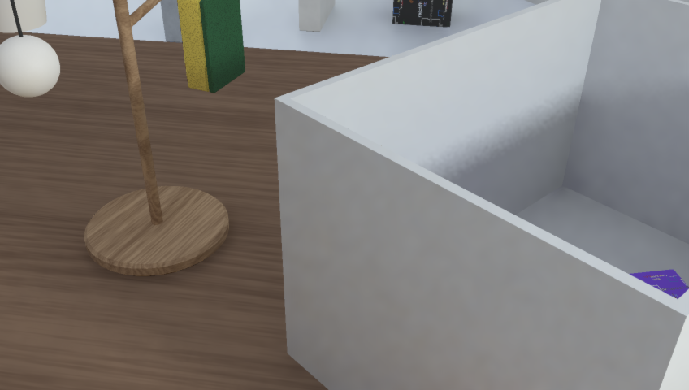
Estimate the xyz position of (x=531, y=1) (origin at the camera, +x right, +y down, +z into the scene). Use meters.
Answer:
(1.036, -1.072, 3.859)

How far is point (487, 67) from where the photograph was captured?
561mm

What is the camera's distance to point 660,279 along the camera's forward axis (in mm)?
564

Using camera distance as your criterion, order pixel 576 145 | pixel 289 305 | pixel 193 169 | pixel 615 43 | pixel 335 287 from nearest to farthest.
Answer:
pixel 335 287 < pixel 289 305 < pixel 615 43 < pixel 576 145 < pixel 193 169

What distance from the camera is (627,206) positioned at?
70.4 cm

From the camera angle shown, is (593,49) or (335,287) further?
(593,49)

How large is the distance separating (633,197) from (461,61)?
0.907ft

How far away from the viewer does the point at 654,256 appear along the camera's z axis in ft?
2.139

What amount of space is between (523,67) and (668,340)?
363 mm

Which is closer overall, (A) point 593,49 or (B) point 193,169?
(A) point 593,49

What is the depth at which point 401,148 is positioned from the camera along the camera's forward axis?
0.528m

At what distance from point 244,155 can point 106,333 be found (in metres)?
0.300

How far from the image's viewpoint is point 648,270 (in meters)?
0.635

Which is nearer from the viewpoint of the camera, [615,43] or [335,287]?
[335,287]

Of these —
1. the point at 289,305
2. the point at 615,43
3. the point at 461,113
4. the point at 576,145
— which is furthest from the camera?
the point at 576,145

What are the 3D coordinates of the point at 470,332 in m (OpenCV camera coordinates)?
(0.067, 0.073, 0.371)

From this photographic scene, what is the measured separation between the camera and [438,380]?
0.409 metres

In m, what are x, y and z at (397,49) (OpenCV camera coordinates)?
(0.249, -0.678, 3.259)

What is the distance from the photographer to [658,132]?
0.650m

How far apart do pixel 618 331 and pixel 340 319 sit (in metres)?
0.210

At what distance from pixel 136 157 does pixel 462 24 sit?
117.89 inches

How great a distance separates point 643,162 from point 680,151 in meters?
0.038

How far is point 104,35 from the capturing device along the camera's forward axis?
133.36 inches
